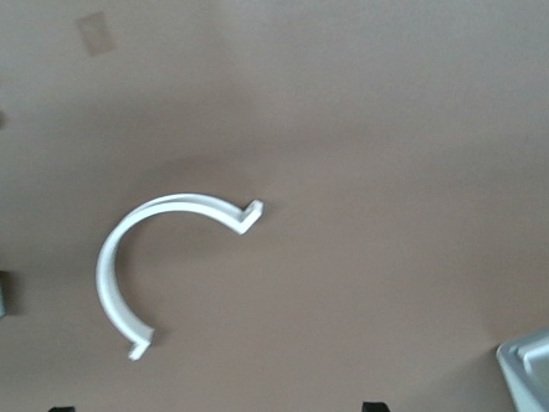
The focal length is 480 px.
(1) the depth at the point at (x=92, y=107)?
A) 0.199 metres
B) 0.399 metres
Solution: B
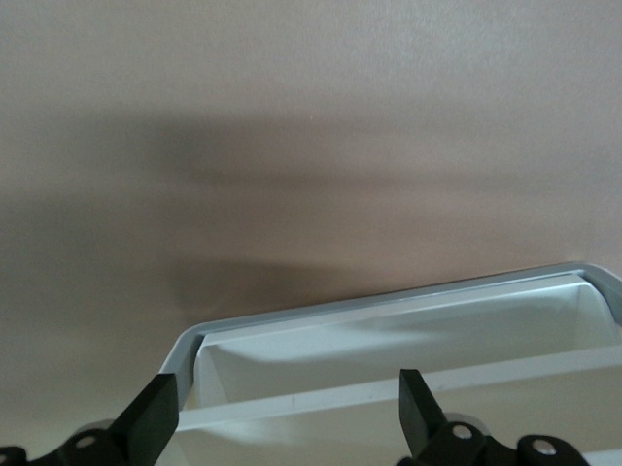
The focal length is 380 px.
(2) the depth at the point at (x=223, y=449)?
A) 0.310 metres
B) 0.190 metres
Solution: B
